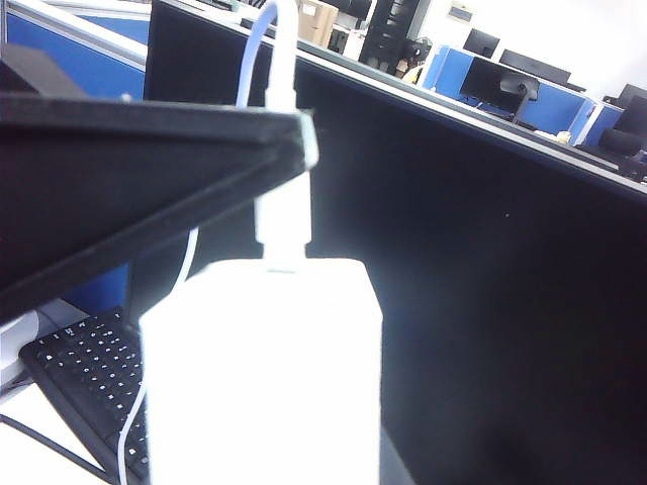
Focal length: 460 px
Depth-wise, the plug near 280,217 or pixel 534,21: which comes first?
The plug near 280,217

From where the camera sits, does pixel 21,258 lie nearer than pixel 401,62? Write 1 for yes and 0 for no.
1

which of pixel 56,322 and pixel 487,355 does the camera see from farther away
Pixel 56,322

